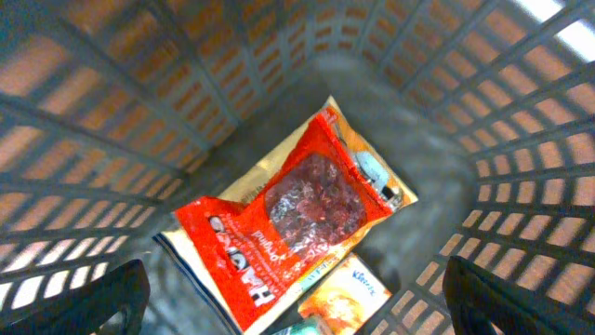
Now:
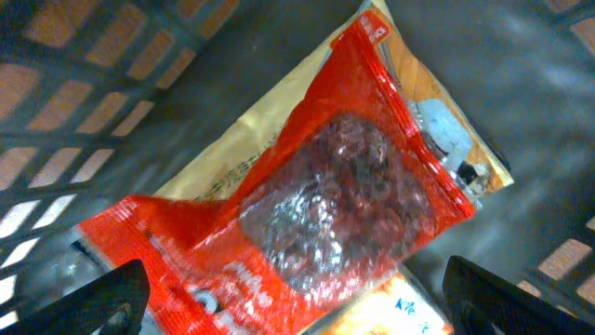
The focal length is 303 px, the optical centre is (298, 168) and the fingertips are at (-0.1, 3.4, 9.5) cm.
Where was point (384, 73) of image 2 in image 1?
[334, 136]
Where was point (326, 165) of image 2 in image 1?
[306, 178]
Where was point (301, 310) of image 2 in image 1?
[295, 264]
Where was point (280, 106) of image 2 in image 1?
[280, 156]
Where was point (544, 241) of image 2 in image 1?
[442, 237]
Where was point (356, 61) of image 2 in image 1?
[320, 130]
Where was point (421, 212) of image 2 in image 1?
[359, 208]
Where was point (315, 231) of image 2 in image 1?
[302, 214]
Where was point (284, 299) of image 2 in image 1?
[286, 256]
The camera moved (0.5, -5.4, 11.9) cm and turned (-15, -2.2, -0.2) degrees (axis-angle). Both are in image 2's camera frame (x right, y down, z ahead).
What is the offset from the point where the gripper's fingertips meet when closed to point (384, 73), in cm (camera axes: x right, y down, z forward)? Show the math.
In image 1: (334, 136)
Lens distortion: small
Corrected for the turn = (334, 136) rotated by (15, 2.2, 0.2) degrees = (349, 51)
Disparity in x = 349 - 384 = -35 px
Pixels from centre = 349 - 298 = 51 px
Depth = (focal length * move right - pixels from centre * move ahead) / disparity = (303 * 0.5 - 51 * 11.9) / (-35) = (151.5 - 606.9) / (-35) = -455.4 / (-35) = 13.0 cm
Right of the camera = (x - centre x) * depth / focal length = (384 - 298) * 13.0 / 303 = 3.7 cm
Down from the camera = (y - centre y) * depth / focal length = (73 - 168) * 13.0 / 303 = -4.1 cm
Offset = (right, down, depth) - fingertips = (3.7, -4.1, 13.0) - (-0.1, 3.4, 9.5) = (3.8, -7.5, 3.5) cm
Is that point where the fingertips would close? no
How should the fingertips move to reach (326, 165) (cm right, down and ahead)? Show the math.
In image 1: (306, 178)
Lens distortion: small
Corrected for the turn = (306, 178) rotated by (15, 2.2, 0.2) degrees = (318, 97)
Disparity in y = 97 - 165 = -68 px
Pixels from centre = 97 - 168 = -71 px
Depth = (focal length * move down - pixels from centre * move ahead) / disparity = (303 * (-5.4) - (-71) * 11.9) / (-68) = (-1636.2 - (-844.9)) / (-68) = -791.3 / (-68) = 11.6 cm
Right of the camera = (x - centre x) * depth / focal length = (326 - 298) * 11.6 / 303 = 1.1 cm
Down from the camera = (y - centre y) * depth / focal length = (165 - 168) * 11.6 / 303 = -0.1 cm
Offset = (right, down, depth) - fingertips = (1.1, -0.1, 11.6) - (-0.1, 3.4, 9.5) = (1.2, -3.5, 2.1) cm
Is that point where the fingertips would close? no
